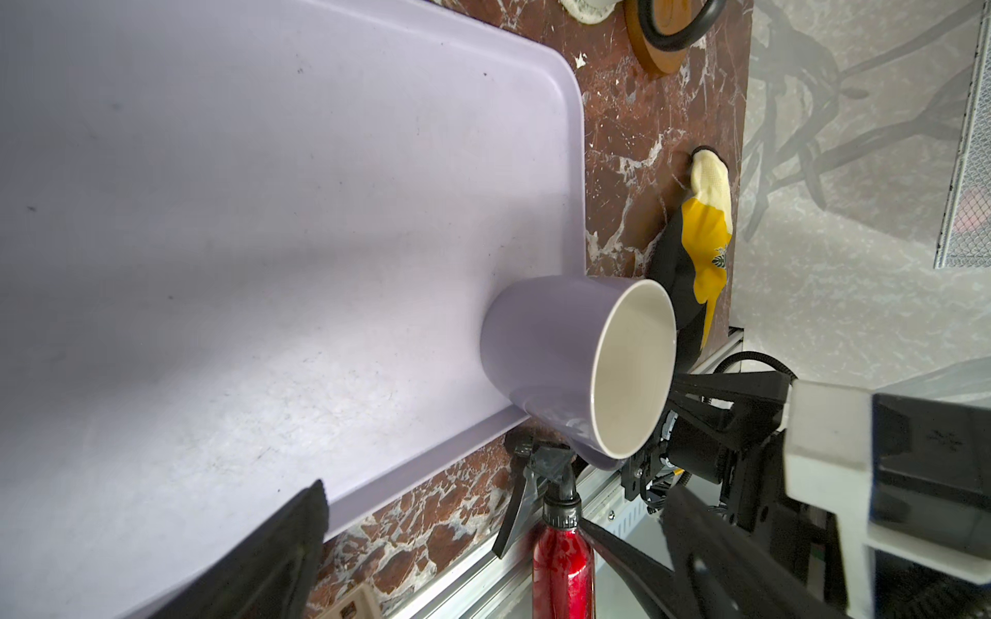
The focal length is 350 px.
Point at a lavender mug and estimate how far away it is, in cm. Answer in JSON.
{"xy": [576, 336], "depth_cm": 16.3}
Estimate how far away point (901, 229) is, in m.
0.466
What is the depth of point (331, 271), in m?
0.158
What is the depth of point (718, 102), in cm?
43.6
